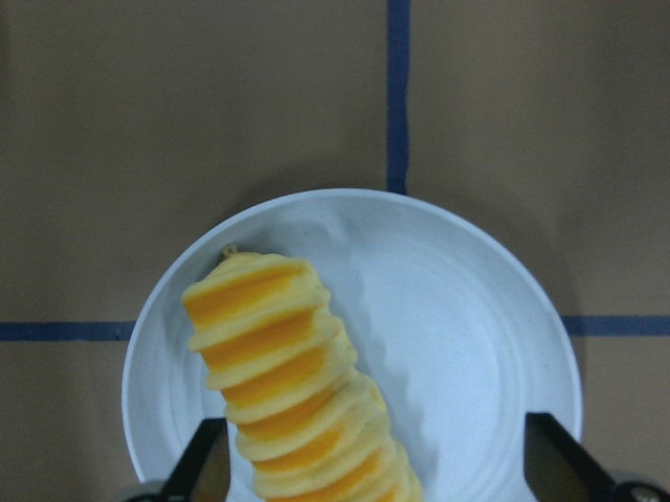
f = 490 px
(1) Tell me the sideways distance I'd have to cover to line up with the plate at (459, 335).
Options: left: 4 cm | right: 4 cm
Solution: right: 4 cm
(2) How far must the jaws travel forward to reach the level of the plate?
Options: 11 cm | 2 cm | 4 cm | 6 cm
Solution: 6 cm
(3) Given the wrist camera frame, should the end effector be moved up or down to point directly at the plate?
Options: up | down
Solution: up
